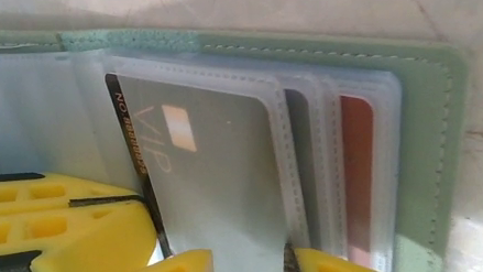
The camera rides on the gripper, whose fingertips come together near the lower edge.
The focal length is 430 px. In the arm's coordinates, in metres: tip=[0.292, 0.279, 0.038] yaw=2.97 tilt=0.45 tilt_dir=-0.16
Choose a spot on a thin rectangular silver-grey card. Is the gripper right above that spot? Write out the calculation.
Thin rectangular silver-grey card: pixel (217, 174)
Where the gripper would land: (273, 232)
Gap right in the image ≈ -0.015 m
Gap up in the image ≈ 0.012 m
Image right, in the arm's axes = (cos(yaw), sin(yaw)) = (cos(2.97), sin(2.97)) = (-0.985, 0.171)
Image up, in the arm's axes = (-sin(yaw), cos(yaw)) = (-0.171, -0.985)
Move = gap right × image right + gap up × image up = -0.015 × (-0.985, 0.171) + 0.012 × (-0.171, -0.985) = (0.013, -0.014) m
New position = tip + move = (0.292, 0.279) + (0.013, -0.014) = (0.305, 0.265) m
Distance to move = √(0.013² + (-0.014)²) = 0.019 m
Lined up (within 0.02 m)? 0.019 < 0.02, so yes
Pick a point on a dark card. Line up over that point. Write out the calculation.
Dark card: pixel (303, 162)
Where the gripper would land: (273, 232)
Gap right in the image ≈ 0.006 m
Gap up in the image ≈ 0.019 m
Image right, in the arm's axes = (cos(yaw), sin(yaw)) = (cos(2.97), sin(2.97)) = (-0.985, 0.171)
Image up, in the arm's axes = (-sin(yaw), cos(yaw)) = (-0.171, -0.985)
Move = gap right × image right + gap up × image up = 0.006 × (-0.985, 0.171) + 0.019 × (-0.171, -0.985) = (-0.009, -0.018) m
New position = tip + move = (0.292, 0.279) + (-0.009, -0.018) = (0.283, 0.261) m
Distance to move = √((-0.009)² + (-0.018)²) = 0.02012 m
Already lined up (within 0.02 m)? 0.02012 ≥ 0.02, so no
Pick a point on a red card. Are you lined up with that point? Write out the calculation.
Red card: pixel (355, 174)
Where the gripper would land: (273, 232)
Gap right in the image ≈ 0.017 m
Gap up in the image ≈ 0.016 m
Image right, in the arm's axes = (cos(yaw), sin(yaw)) = (cos(2.97), sin(2.97)) = (-0.985, 0.171)
Image up, in the arm's axes = (-sin(yaw), cos(yaw)) = (-0.171, -0.985)
Move = gap right × image right + gap up × image up = 0.017 × (-0.985, 0.171) + 0.016 × (-0.171, -0.985) = (-0.019, -0.013) m
New position = tip + move = (0.292, 0.279) + (-0.019, -0.013) = (0.273, 0.266) m
Distance to move = √((-0.019)² + (-0.013)²) = 0.023 m
Lined up (within 0.02 m)? 0.023 ≥ 0.02, so no
